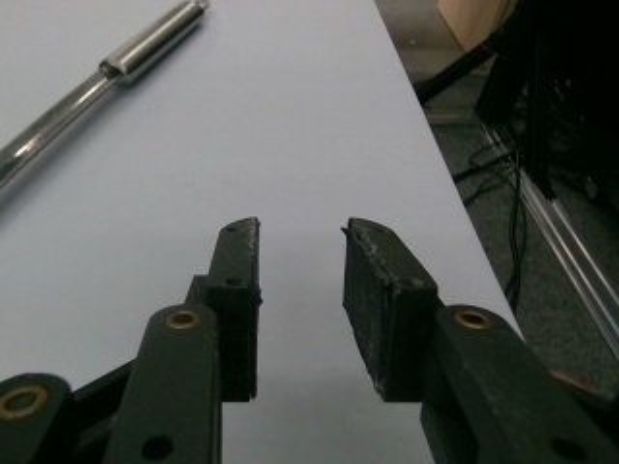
Of the spot at pixel (560,203) and the ladle located at (6,163), which has the smaller depth?
Answer:
ladle located at (6,163)
closer one? the spot at pixel (618,176) / the spot at pixel (209,325)
Answer:
spot at pixel (209,325)
closer to camera: the spot at pixel (57,445) or the spot at pixel (378,200)?
Answer:
spot at pixel (57,445)
Who's farther from the camera here, the spot at pixel (455,138) or the spot at pixel (33,221)?
Answer:
spot at pixel (455,138)
how far is the spot at pixel (618,176) from the ladle located at (6,163) in real life
Answer in centimetres. Leave out the unit.
Answer:
132.4
